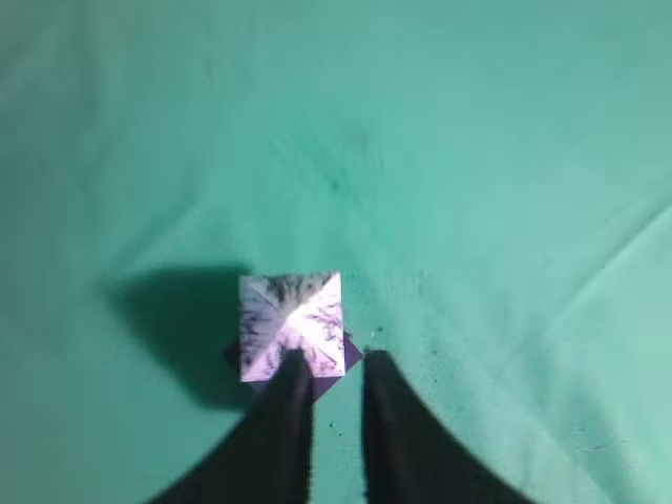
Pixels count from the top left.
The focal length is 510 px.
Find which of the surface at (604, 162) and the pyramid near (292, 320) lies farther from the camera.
surface at (604, 162)

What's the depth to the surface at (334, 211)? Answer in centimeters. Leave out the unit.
41.6

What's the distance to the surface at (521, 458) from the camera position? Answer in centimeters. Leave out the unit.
38.1

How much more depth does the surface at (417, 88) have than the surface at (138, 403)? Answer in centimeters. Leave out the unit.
7.8

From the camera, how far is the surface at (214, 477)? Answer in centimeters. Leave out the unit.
6.9

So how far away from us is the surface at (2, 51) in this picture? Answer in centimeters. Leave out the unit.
44.3

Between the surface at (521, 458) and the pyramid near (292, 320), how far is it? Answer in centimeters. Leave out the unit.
21.4

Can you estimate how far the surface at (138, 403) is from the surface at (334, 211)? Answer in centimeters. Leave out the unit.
20.3

